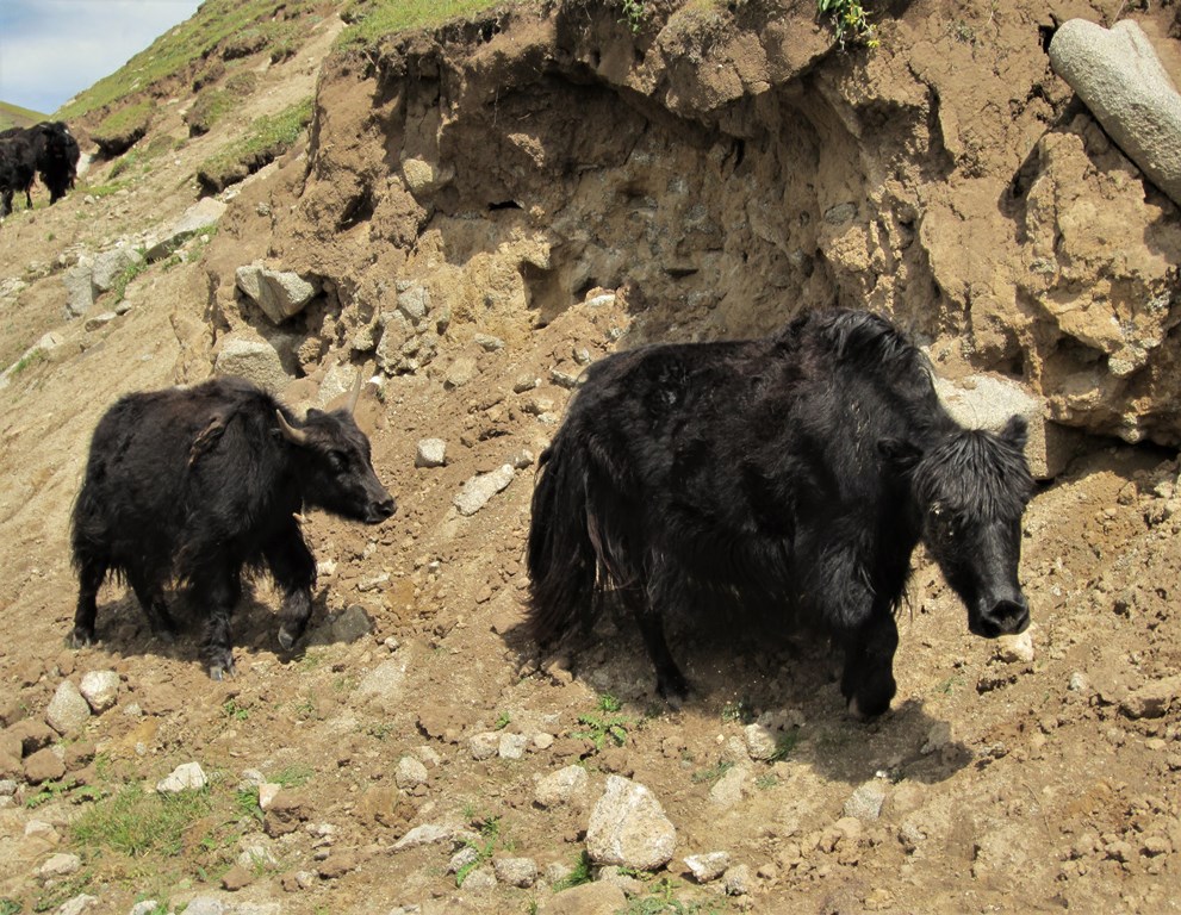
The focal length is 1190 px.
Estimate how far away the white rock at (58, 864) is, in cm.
599.2
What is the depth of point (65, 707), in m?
7.355
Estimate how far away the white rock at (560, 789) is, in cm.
569.5
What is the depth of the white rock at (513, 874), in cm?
507.8
